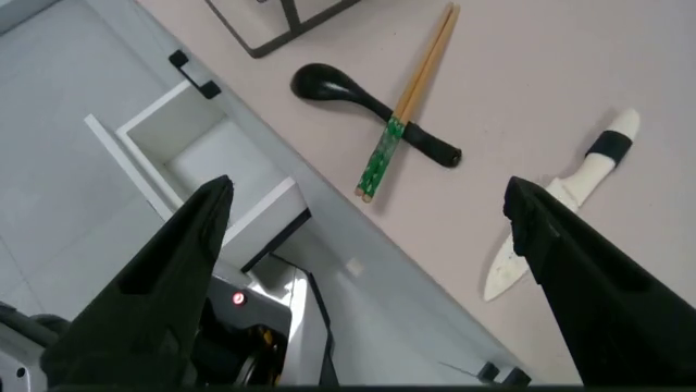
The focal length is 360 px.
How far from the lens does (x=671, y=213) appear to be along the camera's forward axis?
0.276 m

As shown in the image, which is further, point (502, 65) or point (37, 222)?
point (37, 222)

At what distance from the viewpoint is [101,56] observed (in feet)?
4.349

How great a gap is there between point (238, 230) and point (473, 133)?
407mm

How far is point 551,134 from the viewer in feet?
1.001

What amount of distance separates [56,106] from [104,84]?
0.633 feet

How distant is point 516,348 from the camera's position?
24.8 centimetres

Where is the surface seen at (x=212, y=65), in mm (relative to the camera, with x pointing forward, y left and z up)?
(349, 131, 130)

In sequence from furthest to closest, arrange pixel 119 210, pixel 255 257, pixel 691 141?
1. pixel 119 210
2. pixel 255 257
3. pixel 691 141

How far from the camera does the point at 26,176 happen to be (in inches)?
47.86

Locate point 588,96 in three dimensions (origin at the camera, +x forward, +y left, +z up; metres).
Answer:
(0.317, -0.220, 0.091)

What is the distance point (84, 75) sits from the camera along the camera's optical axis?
130.8 cm

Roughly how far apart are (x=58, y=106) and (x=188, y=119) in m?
0.907

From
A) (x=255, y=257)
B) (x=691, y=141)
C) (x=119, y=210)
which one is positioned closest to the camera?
(x=691, y=141)

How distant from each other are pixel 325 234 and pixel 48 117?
1211 millimetres

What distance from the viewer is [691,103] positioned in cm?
31.0

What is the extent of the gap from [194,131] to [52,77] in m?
0.984

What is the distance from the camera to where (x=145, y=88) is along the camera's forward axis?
4.151 ft

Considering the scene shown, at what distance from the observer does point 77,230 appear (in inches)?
44.96

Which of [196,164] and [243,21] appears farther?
[196,164]

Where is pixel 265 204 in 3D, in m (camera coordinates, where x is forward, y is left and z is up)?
(0.588, 0.132, -0.012)

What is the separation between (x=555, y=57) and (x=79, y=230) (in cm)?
135.3

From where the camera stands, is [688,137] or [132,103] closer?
[688,137]
